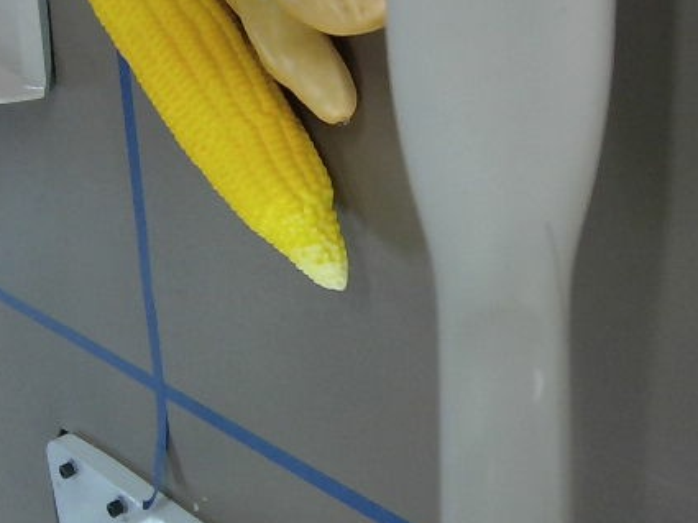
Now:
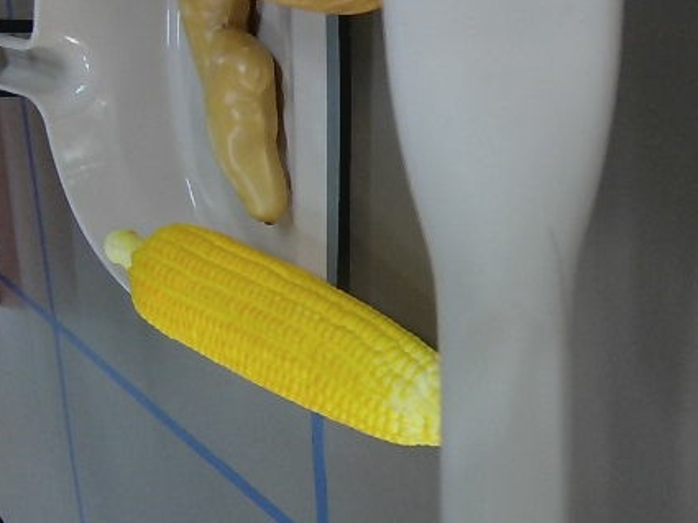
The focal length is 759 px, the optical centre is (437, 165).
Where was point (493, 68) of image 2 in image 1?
moved
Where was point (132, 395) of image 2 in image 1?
out of view
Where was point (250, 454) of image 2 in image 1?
[90, 311]
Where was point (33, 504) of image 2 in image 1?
out of view
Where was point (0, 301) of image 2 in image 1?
out of view
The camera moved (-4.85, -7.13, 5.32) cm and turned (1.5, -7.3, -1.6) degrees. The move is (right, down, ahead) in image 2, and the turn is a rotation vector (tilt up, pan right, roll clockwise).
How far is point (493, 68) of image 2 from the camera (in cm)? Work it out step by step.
Same point in image 1: it moved, so can't triangulate
Depth by eye ≈ 11.2 cm
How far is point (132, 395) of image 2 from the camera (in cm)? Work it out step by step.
Same point in image 1: out of view, so can't triangulate
Depth by eye ≈ 57.0 cm
